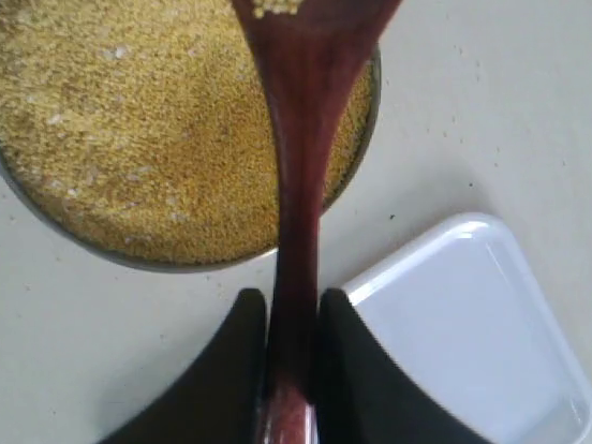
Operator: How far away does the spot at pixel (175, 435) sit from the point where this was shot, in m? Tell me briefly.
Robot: 0.07 meters from the camera.
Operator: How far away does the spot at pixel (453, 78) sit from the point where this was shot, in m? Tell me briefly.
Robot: 0.29 meters from the camera.
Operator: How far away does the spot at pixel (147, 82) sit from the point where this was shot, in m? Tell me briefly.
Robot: 0.21 meters from the camera.
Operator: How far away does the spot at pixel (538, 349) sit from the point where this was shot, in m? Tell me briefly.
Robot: 0.35 meters from the camera.
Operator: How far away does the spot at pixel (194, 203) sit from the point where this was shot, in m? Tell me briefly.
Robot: 0.22 meters from the camera.
